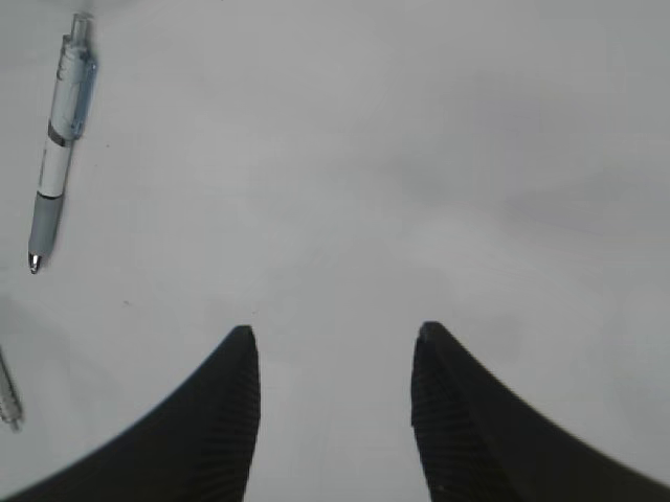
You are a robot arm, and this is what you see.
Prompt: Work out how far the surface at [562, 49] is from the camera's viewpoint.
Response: 19.6 cm

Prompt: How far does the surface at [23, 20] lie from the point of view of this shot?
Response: 25.2 cm

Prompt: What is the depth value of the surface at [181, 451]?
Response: 7.0 cm

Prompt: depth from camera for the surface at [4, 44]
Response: 26.0 cm

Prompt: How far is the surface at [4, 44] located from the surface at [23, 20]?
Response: 1.8 cm

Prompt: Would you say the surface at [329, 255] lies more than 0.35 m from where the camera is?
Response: nope

